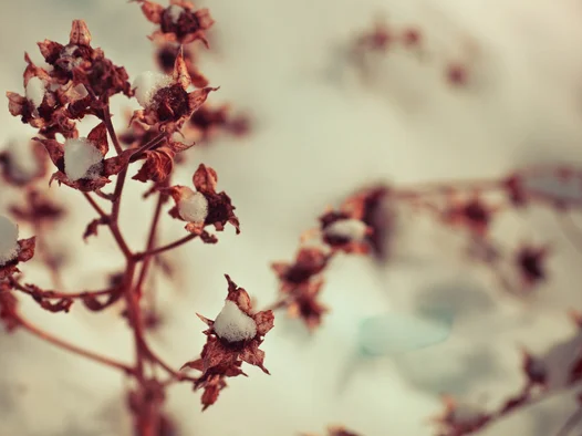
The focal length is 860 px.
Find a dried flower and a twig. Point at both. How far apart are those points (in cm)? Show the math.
Dried flower: pixel (230, 343), depth ≈ 20.9 cm
Twig: pixel (166, 247), depth ≈ 22.3 cm
Gap across the image ≈ 2.9 cm
Depth gap = 22.3 - 20.9 = 1.4 cm
Distance = √(gap across the image² + depth gap²) = √(2.9² + 1.4²) = 3.2 cm
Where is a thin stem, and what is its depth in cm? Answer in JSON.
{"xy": [72, 346], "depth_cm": 26.4}
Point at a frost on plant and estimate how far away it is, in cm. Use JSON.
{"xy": [234, 324], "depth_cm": 20.7}
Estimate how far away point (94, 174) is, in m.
0.202
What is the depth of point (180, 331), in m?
0.349
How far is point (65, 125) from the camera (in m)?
0.208
